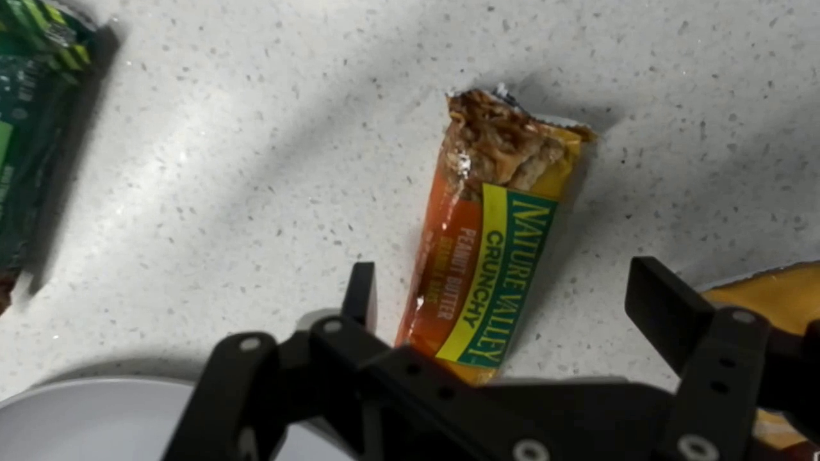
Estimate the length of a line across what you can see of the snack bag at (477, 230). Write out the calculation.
Real size ≈ 4.1 cm
Edges: (426, 210), (540, 256)
Size in pixels = √((540 − 426)² + (256 − 210)²) = 123 px
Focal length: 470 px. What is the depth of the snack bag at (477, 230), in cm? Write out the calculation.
Distance from the camera = focal length × real size ÷ size in pixels = 470 × 4.1 ÷ 123 = 15.7 cm
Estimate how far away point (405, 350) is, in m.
0.095
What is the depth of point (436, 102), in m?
0.166
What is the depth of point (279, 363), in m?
0.108
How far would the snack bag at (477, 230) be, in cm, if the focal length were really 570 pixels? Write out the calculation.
Distance from the camera = focal length × real size ÷ size in pixels = 570 × 4.1 ÷ 123 = 19.0 cm
